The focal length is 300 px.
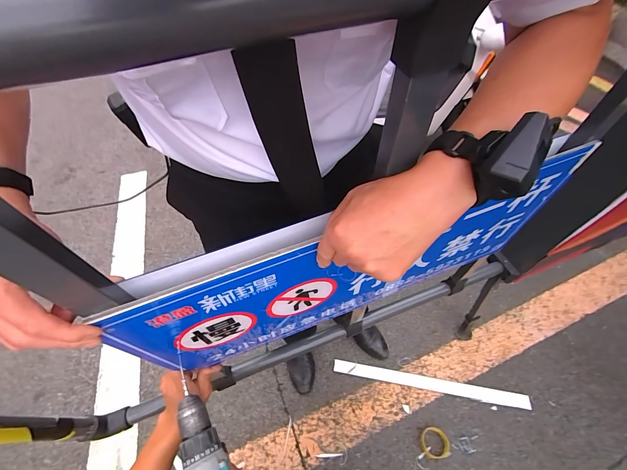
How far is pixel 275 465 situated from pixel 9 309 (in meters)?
0.979

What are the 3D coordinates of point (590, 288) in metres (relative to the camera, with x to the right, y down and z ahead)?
(1.237, 0.238, 1.326)

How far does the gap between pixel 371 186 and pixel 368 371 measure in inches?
39.78

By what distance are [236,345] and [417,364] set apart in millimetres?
870

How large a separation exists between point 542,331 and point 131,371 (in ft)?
5.270

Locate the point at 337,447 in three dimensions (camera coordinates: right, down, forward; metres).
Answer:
(0.078, 0.705, 0.980)

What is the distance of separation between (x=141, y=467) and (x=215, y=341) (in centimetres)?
27.9

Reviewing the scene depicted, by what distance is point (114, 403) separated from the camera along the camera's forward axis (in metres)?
1.077

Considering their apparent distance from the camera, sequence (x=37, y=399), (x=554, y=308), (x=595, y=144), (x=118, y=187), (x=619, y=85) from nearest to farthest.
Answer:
(x=619, y=85) → (x=595, y=144) → (x=37, y=399) → (x=554, y=308) → (x=118, y=187)

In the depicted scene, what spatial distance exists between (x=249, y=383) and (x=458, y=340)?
839 mm

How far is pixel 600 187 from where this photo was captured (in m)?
0.668

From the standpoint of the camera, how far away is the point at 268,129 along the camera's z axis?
30.6 cm

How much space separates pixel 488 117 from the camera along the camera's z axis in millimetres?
269

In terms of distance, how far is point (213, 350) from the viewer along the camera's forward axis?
0.506 meters

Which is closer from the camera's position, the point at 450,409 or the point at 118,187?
the point at 450,409

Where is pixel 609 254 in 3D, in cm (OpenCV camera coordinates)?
(134.7, 9.0, 135.0)

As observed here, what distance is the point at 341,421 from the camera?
1.028 metres

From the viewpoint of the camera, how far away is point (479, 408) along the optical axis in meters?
1.039

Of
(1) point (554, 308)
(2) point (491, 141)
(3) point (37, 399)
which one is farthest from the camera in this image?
(1) point (554, 308)

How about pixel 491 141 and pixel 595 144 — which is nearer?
pixel 491 141

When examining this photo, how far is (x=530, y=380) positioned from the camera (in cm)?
107.5

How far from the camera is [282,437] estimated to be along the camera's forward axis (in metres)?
0.996

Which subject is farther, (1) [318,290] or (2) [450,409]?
(2) [450,409]
